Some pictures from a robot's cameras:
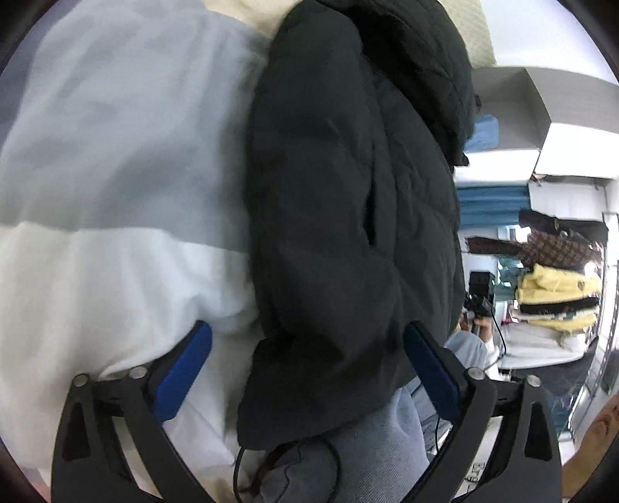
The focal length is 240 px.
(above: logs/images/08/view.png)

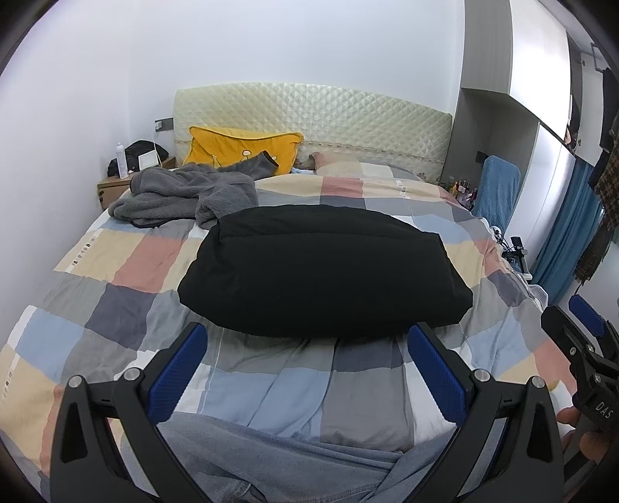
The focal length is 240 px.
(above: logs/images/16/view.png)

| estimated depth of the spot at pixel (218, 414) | 28.9 centimeters |
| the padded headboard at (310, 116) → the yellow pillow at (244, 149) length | 39.8 centimeters |
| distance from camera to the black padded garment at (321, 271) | 37.0 centimeters |
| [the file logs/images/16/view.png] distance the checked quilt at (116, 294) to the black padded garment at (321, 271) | 47.2 centimeters |
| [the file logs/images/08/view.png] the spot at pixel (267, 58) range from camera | 11.3 centimeters |
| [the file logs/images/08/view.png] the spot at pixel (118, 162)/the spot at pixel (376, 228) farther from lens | The spot at pixel (376, 228) |
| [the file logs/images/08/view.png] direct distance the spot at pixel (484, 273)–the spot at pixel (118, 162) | 66.8 centimeters |
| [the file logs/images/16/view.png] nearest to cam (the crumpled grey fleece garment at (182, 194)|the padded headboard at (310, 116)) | The crumpled grey fleece garment |
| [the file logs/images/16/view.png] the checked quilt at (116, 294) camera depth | 42.3 centimeters |
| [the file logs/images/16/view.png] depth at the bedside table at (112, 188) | 97.1 centimeters |
